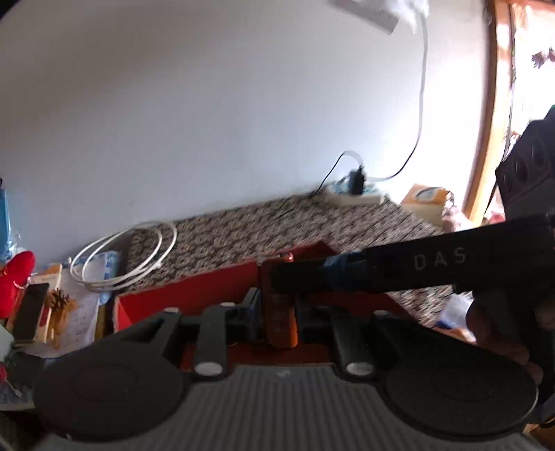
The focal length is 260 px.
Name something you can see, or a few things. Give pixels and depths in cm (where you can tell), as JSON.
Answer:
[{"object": "coiled white cable", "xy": [125, 257]}, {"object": "power strip", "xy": [354, 194], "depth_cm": 70.1}]

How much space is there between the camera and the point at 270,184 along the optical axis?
2.388 feet

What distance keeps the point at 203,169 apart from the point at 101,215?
30.5 centimetres

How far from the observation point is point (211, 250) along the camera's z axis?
54.0 cm

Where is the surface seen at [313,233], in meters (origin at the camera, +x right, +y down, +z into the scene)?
(0.067, 0.007, 0.599)

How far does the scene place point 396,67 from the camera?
0.699m

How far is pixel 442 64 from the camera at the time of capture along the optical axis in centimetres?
76.6

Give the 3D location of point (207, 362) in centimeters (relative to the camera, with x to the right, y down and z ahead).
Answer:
(-2.1, 3.6, 6.1)

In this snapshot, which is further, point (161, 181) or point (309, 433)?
point (161, 181)

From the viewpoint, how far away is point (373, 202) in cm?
71.3

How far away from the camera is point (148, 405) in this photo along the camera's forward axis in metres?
0.042

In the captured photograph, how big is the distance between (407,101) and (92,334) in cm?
111.4

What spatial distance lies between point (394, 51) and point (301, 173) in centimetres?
55.5

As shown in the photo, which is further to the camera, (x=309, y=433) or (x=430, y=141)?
(x=430, y=141)

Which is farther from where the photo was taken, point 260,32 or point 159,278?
point 260,32

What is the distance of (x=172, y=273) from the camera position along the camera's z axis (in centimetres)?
46.9

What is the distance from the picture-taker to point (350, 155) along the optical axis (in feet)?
2.610

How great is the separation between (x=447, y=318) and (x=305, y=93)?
632 millimetres
